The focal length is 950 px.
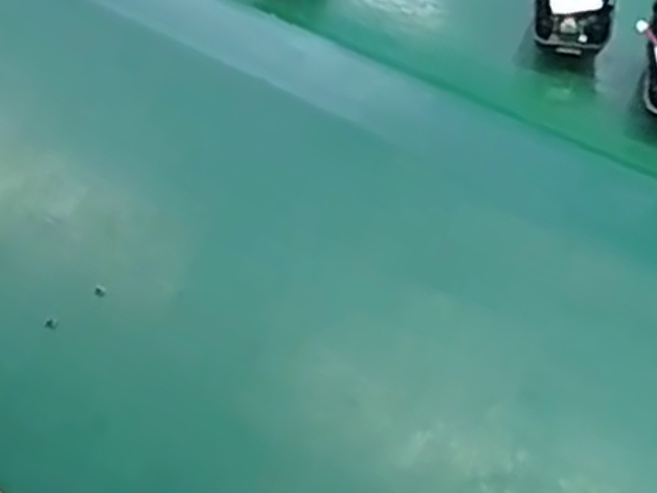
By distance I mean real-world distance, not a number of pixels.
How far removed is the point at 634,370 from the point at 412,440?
102 mm

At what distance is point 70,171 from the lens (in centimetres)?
49.5

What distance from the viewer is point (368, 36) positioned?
0.558 meters

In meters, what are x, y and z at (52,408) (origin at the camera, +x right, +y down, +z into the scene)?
(-0.122, 0.071, 0.419)

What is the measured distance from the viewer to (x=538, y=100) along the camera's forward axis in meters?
0.529

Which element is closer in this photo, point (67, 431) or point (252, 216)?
point (67, 431)

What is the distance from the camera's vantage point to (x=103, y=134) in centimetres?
50.9

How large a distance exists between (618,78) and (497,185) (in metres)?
0.132

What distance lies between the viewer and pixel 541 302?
1.426 feet

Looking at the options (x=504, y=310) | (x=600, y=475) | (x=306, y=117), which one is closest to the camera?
(x=600, y=475)

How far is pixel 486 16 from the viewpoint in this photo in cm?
56.7

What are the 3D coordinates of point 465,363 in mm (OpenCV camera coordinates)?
(59, 50, 418)

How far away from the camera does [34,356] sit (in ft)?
1.413

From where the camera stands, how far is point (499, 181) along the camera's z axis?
0.477 m

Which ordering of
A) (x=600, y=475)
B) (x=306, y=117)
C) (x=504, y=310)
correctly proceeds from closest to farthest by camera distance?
(x=600, y=475)
(x=504, y=310)
(x=306, y=117)

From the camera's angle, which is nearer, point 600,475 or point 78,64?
point 600,475

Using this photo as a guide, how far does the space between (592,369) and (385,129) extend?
163 mm

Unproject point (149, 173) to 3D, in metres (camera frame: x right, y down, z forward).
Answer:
(-0.092, -0.038, 0.489)

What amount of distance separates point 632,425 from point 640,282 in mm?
72

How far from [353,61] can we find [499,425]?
236mm

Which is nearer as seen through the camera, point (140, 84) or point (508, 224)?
point (508, 224)

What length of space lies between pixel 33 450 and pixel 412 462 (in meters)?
0.162

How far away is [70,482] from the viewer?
1.322ft
